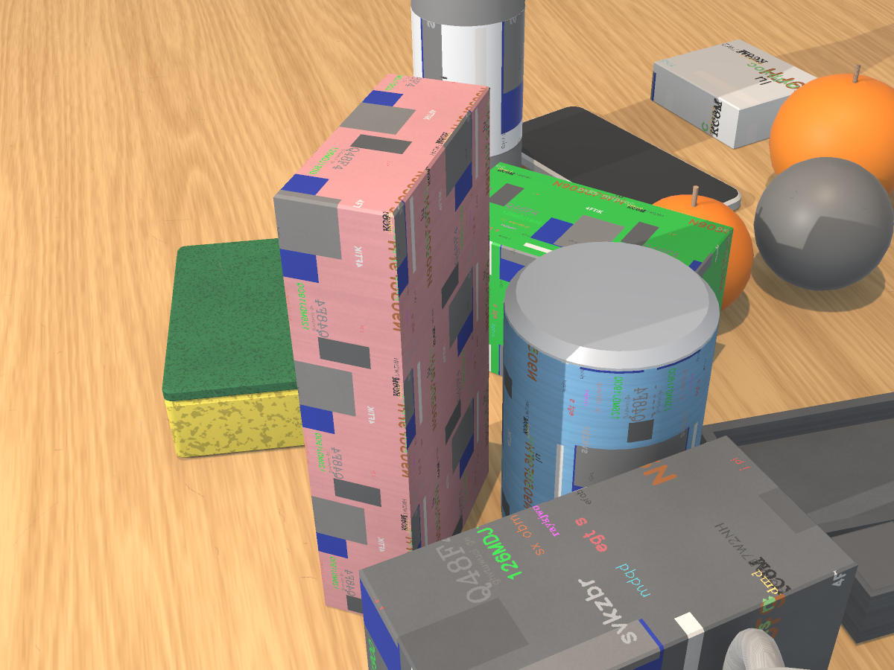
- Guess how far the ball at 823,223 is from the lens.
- 53.5 cm
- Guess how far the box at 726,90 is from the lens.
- 70.7 cm
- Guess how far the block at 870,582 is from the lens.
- 38.9 cm
